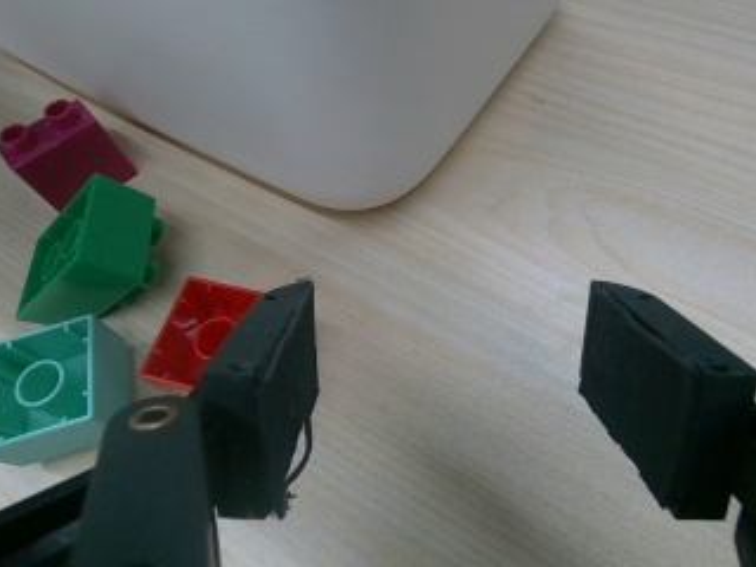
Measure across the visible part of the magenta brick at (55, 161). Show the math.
Real size ≈ 3.1 cm
Opposite edges: (28, 183), (101, 127)
Size in pixels = √((101 − 28)² + (183 − 127)²) = 92 px
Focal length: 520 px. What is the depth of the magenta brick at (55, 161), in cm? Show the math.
Depth = focal length × real size / size in pixels = 520 × 3.1 / 92 = 17.5 cm
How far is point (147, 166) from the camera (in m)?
0.20
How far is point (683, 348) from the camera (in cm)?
7.4
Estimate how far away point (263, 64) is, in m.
0.13
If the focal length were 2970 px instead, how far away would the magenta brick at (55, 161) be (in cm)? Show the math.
Depth = focal length × real size / size in pixels = 2970 × 3.1 / 92 = 100.1 cm
